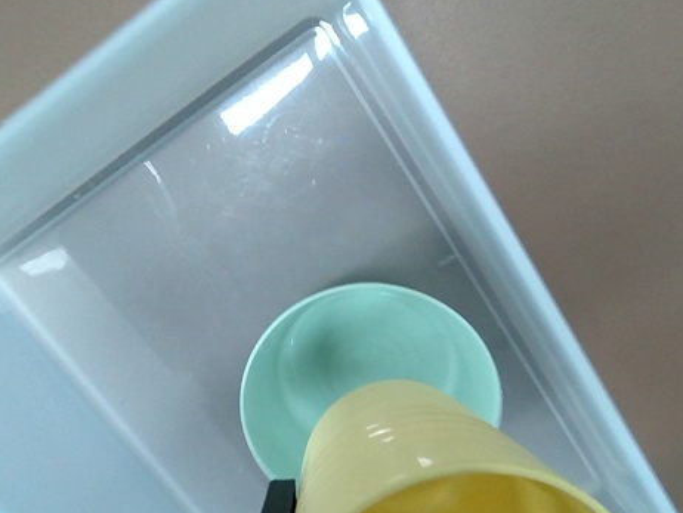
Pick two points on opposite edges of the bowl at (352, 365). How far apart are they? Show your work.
Real size: about 12.0 cm
Edge pixels: (240, 400), (483, 341)
Size in the image = sqrt((483 - 240)^2 + (400 - 341)^2) = 250 px
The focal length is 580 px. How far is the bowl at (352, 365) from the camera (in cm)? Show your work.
Distance = focal length * real size / size in the image = 580 * 12.0 / 250 = 27.8 cm
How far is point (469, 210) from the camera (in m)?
0.282
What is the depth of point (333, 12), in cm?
25.8
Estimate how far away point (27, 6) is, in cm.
26.3
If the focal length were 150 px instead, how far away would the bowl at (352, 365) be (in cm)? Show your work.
Distance = focal length * real size / size in the image = 150 * 12.0 / 250 = 7.2 cm
